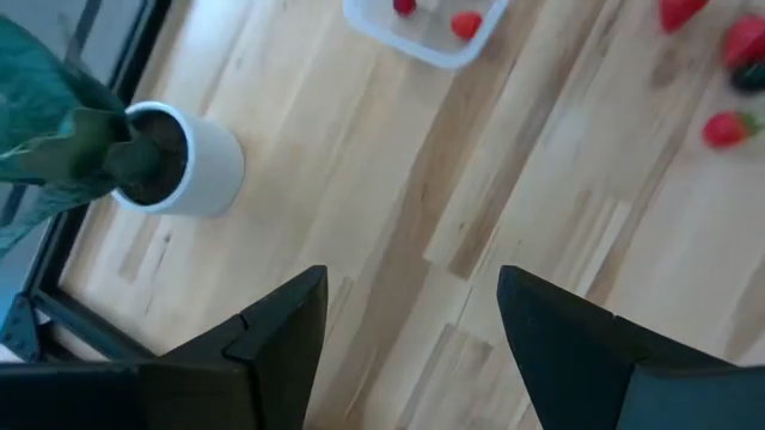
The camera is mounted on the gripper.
[request] The larger strawberry at pixel <745, 41> right of the gripper? Yes or no?
[reply] Yes
[request] I need to point straight at the small strawberry at pixel <732, 126>. How much left/right, how much up/down?
[reply] Right 24.2 cm / up 2.3 cm
[request] Along the gripper's pointing direction, would the small strawberry at pixel <732, 126> lie beyond a 40 cm advance? Yes or no?
[reply] No
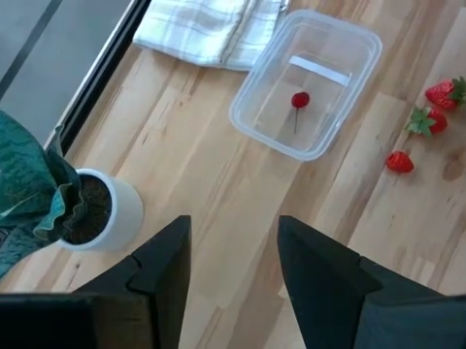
[request] The white towel at pixel <213, 33> right of the gripper? Yes or no?
[reply] No
[request] I need to point straight at the large strawberry at pixel <448, 95>. How much left/right, how much up/down?
[reply] Right 25.6 cm / up 2.2 cm
[request] Along the gripper's pointing direction, would the red cherry at pixel <301, 98> lie beyond a 22 cm advance? Yes or no?
[reply] Yes
